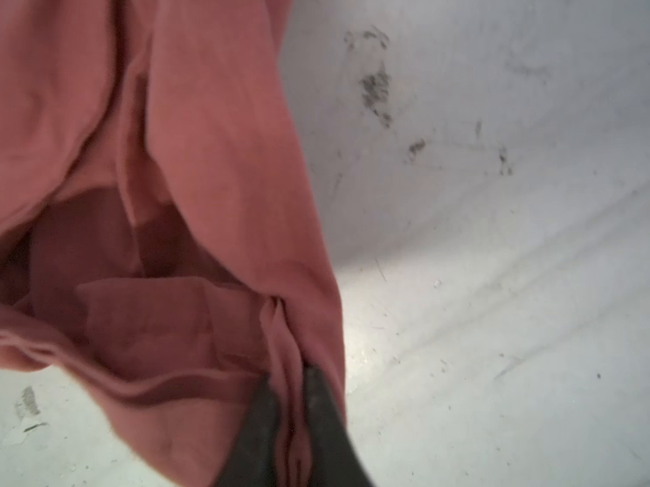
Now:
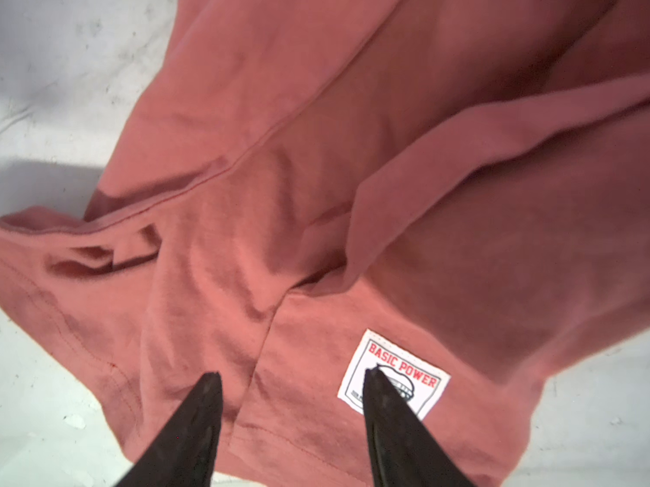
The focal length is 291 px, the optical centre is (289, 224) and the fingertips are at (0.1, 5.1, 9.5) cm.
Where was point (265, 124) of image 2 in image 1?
[73, 139]
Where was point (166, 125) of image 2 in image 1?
[3, 167]
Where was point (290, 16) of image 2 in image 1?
[62, 60]
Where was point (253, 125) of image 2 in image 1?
[66, 142]
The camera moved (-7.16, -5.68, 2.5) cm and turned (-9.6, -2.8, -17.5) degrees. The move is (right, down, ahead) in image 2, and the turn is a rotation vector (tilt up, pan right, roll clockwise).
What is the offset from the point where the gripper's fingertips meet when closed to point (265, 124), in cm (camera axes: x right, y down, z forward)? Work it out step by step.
In image 1: (73, 139)
Lens distortion: small
With the camera's turn undone = (73, 139) rotated by (9.6, 2.8, 17.5) degrees = (121, 23)
Disparity in x = 121 - 265 = -144 px
Pixels from centre = 121 - 289 = -168 px
Depth = (focal length * move right - pixels from centre * move ahead) / disparity = (291 * (-7.16) - (-168) * 2.5) / (-144) = (-2083.56 - (-420)) / (-144) = -1663.56 / (-144) = 11.6 cm
Right of the camera ~ -0.9 cm
Down from the camera ~ -3.7 cm
Offset = (right, down, depth) - fingertips = (-0.9, -3.7, 11.6) - (0.1, 5.1, 9.5) = (-1.0, -8.8, 2.1) cm
Between the fingers? no
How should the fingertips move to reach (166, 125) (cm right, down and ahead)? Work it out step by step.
In image 1: (3, 167)
Lens distortion: small
With the camera's turn undone = (3, 167) rotated by (9.6, 2.8, 17.5) degrees = (48, 33)
Disparity in x = 48 - 166 = -118 px
Pixels from centre = 48 - 289 = -241 px
Depth = (focal length * move right - pixels from centre * move ahead) / disparity = (291 * (-7.16) - (-241) * 2.5) / (-118) = (-2083.56 - (-602.5)) / (-118) = -1481.06 / (-118) = 12.6 cm
Right of the camera ~ -5.3 cm
Down from the camera ~ -4.0 cm
Offset = (right, down, depth) - fingertips = (-5.3, -4.0, 12.6) - (0.1, 5.1, 9.5) = (-5.4, -9.1, 3.1) cm
Between the fingers? no
